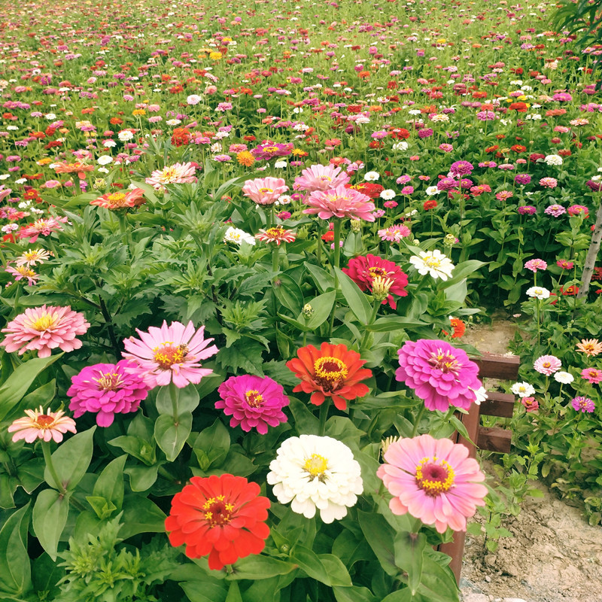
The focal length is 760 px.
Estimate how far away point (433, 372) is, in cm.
66.8
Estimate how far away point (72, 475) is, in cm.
67.6
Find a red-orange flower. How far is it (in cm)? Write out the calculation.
Pixel: (219, 519)
Endpoints: (165, 521), (267, 517)
Apparent size = sqrt((267 - 165)^2 + (521 - 517)^2) = 102 px
Physical size ≈ 7.9 cm
Distance = focal length * physical size / apparent size = 760 * 7.9 / 102 = 58.9 cm
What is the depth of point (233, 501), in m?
0.601
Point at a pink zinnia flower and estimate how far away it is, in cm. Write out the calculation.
Pixel: (433, 481)
Endpoints: (384, 454), (483, 505)
Apparent size = sqrt((483 - 384)^2 + (505 - 454)^2) = 111 px
Physical size ≈ 8.5 cm
Distance = focal length * physical size / apparent size = 760 * 8.5 / 111 = 58.2 cm
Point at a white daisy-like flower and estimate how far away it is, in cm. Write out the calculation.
Pixel: (316, 476)
Endpoints: (275, 458), (357, 496)
Apparent size = sqrt((357 - 275)^2 + (496 - 458)^2) = 90 px
Physical size ≈ 7.1 cm
Distance = focal length * physical size / apparent size = 760 * 7.1 / 90 = 60.0 cm
